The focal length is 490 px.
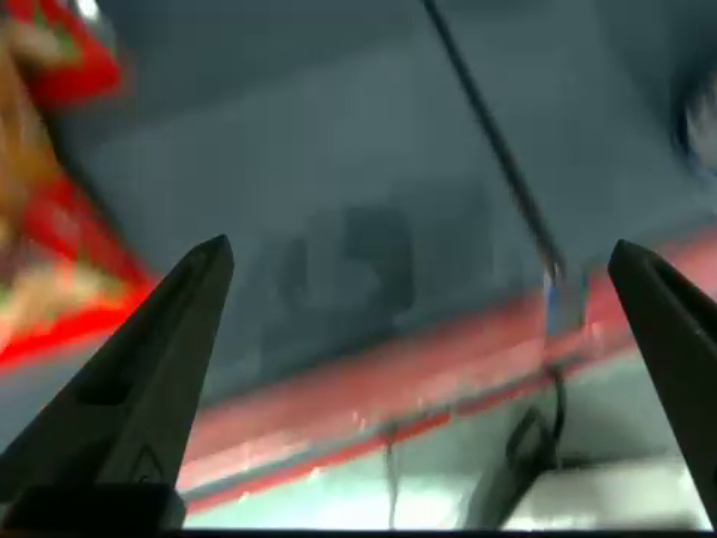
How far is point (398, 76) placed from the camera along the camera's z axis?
0.24 metres

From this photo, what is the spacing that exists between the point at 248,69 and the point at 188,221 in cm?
8.7

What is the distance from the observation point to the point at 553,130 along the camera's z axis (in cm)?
22.3

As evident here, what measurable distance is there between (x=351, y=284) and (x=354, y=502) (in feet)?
2.99

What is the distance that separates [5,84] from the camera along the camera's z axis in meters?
0.20

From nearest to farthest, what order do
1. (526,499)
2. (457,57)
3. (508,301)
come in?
(508,301)
(457,57)
(526,499)

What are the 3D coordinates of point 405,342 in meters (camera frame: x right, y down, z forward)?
(0.020, 0.031, 0.200)

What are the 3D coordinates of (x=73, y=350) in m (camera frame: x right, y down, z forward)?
(-0.121, 0.035, 0.214)

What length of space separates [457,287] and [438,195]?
1.75 inches

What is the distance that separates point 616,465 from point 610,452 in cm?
2.8

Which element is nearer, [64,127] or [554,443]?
[64,127]

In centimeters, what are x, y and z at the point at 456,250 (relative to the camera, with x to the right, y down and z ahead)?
(4.3, -0.8, 21.0)

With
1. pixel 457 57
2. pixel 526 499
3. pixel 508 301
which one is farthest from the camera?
pixel 526 499

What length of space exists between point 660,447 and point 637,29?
1028 millimetres

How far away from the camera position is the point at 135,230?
231 mm

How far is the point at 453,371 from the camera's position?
0.22 m

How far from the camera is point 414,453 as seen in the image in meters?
1.00

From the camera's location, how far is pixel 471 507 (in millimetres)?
985

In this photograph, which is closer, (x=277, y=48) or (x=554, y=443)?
(x=277, y=48)

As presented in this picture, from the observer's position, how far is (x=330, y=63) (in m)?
0.25

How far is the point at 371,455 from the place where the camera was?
99.9 centimetres

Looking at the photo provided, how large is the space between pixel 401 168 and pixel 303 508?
94.7cm
